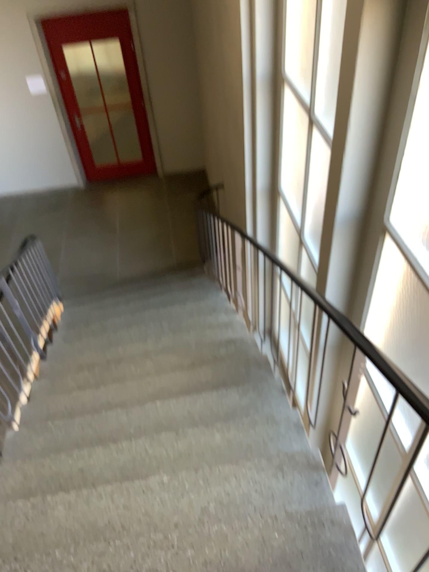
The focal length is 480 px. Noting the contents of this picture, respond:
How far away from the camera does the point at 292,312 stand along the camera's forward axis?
2459 millimetres

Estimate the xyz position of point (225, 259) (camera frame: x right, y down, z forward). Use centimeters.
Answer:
(11, -18, 425)

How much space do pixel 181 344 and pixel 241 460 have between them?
1.52 m

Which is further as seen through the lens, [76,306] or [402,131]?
[76,306]

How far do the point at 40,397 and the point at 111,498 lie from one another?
1.21 metres

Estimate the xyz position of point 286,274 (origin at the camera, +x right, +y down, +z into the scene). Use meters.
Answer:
(0.36, -0.03, 2.37)

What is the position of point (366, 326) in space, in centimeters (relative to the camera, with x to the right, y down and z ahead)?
(79, 24, 249)

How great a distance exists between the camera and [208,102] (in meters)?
4.95

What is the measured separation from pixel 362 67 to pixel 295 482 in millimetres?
1682

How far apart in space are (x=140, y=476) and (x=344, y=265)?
1393 mm

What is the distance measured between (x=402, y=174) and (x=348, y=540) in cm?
138

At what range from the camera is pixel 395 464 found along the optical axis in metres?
2.22

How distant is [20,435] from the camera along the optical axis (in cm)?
271

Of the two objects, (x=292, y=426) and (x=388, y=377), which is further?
(x=292, y=426)

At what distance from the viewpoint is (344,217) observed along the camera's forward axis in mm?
2143

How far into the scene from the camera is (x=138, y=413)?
2799 mm

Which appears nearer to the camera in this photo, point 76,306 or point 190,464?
point 190,464

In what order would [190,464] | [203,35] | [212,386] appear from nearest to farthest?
[190,464] < [212,386] < [203,35]

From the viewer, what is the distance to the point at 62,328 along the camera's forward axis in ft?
14.5

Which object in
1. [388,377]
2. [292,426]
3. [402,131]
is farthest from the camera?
[292,426]

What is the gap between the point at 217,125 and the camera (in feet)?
15.9

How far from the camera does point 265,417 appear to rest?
259cm

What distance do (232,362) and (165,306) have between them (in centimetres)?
151
